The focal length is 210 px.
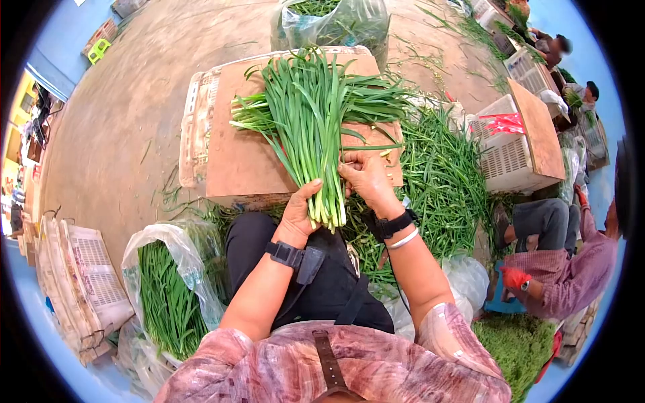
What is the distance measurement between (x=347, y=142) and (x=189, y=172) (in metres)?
0.39

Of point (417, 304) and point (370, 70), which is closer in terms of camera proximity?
point (417, 304)

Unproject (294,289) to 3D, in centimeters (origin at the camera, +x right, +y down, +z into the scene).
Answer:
(-4.0, 17.6, 33.5)

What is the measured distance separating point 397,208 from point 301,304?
283 mm

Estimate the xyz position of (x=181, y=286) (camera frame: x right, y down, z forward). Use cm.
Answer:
(-42.2, 30.1, 48.8)

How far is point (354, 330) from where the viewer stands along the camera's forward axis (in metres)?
0.24

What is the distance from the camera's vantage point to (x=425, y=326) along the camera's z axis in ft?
0.72

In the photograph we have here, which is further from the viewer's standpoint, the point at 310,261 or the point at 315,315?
the point at 315,315

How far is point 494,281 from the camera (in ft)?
2.38

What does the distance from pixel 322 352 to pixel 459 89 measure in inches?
55.76

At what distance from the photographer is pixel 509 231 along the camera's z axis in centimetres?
68.1

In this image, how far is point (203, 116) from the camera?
0.46m

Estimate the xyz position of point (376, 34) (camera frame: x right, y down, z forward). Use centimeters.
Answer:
(21.9, -57.0, 57.8)

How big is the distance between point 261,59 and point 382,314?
0.73 m

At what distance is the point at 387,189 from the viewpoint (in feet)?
1.02

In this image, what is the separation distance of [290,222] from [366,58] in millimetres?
507

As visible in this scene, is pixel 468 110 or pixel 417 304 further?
pixel 468 110

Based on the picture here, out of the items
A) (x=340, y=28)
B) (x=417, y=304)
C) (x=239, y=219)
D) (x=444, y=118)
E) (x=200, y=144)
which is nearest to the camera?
(x=417, y=304)

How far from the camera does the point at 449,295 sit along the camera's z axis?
251 mm

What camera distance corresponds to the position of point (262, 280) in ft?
0.99

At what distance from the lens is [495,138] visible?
668 millimetres

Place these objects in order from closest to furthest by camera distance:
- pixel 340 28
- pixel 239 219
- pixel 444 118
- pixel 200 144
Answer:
pixel 239 219, pixel 200 144, pixel 340 28, pixel 444 118

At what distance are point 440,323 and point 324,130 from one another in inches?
14.56
